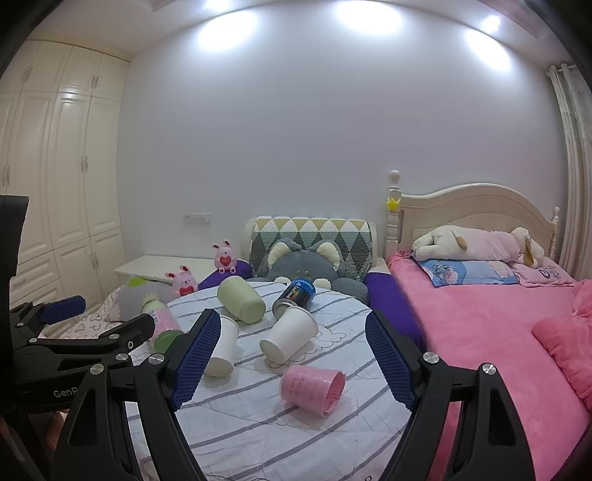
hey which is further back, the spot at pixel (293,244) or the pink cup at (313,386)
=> My answer is the spot at pixel (293,244).
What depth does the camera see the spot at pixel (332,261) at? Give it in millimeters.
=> 1104mm from the camera.
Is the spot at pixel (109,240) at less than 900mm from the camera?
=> no
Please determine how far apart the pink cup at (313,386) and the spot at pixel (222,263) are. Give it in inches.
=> Somewhere around 36.8in.
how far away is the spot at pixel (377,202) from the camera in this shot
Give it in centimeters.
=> I'd say 125.1cm.
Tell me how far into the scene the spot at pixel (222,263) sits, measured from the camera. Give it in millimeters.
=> Depth: 1093mm.
